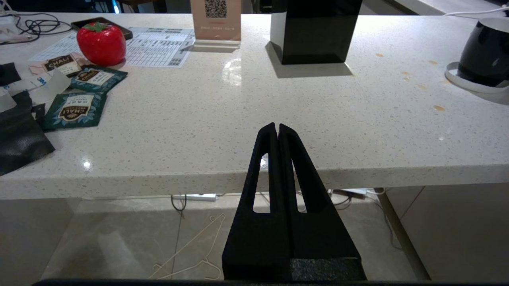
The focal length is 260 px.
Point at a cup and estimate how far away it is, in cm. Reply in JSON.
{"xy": [483, 68], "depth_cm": 44.1}
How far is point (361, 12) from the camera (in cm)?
141.0
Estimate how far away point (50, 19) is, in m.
0.69
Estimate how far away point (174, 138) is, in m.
0.35
